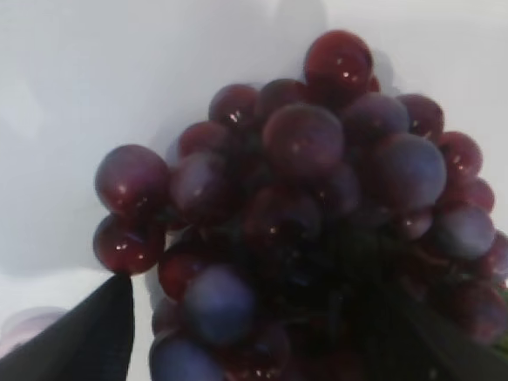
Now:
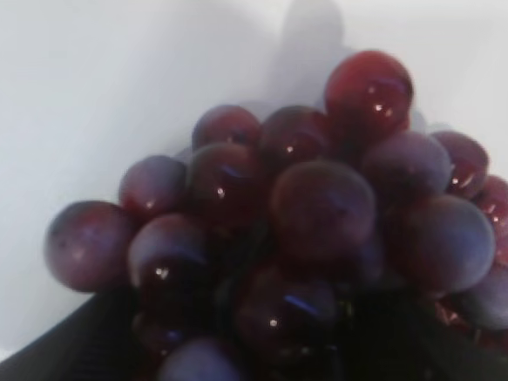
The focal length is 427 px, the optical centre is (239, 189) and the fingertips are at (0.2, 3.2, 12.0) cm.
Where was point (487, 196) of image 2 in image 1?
[451, 148]
